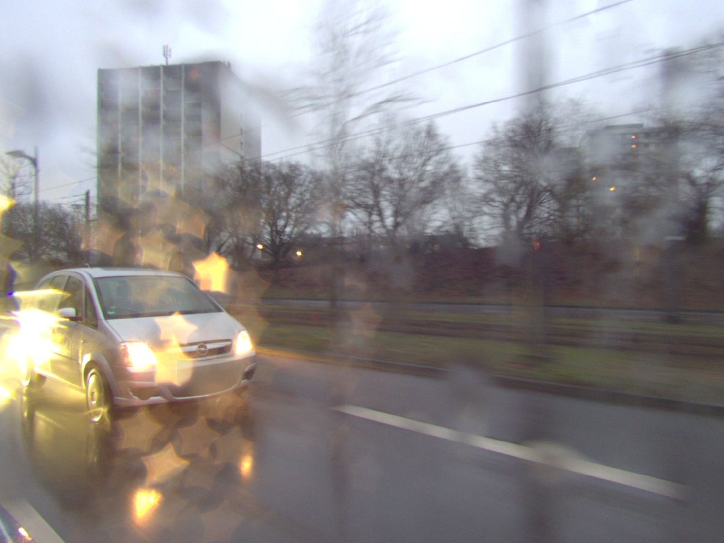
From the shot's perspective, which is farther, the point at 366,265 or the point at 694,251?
the point at 366,265

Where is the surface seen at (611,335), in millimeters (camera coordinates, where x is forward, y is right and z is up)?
(10626, 5524, -1378)

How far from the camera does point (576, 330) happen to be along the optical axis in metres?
11.7

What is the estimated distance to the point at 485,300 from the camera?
1138 inches

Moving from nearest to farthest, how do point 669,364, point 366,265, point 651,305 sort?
point 669,364
point 651,305
point 366,265

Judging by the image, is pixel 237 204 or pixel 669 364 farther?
pixel 237 204

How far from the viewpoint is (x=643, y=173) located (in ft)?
76.9

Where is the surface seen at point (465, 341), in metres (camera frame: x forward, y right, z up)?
(10.19, 2.17, -1.41)

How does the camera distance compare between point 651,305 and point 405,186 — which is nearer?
point 651,305

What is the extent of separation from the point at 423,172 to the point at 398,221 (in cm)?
415

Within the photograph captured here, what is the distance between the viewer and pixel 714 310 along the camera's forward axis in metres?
20.1

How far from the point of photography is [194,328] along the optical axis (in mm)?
6352

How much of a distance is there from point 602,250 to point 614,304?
7855mm

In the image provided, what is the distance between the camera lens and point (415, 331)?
463 inches

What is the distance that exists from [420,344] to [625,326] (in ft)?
21.3

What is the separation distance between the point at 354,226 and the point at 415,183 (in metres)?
9.90

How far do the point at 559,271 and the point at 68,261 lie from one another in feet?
236

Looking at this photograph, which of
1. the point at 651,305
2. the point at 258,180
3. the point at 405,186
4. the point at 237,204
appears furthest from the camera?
the point at 258,180

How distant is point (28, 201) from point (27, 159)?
4799 millimetres

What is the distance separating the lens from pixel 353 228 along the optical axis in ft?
159

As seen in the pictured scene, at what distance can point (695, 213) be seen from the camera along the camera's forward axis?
90.8 ft

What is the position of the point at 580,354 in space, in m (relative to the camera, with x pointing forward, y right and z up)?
(7.97, 3.62, -1.34)

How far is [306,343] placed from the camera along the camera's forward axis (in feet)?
31.9
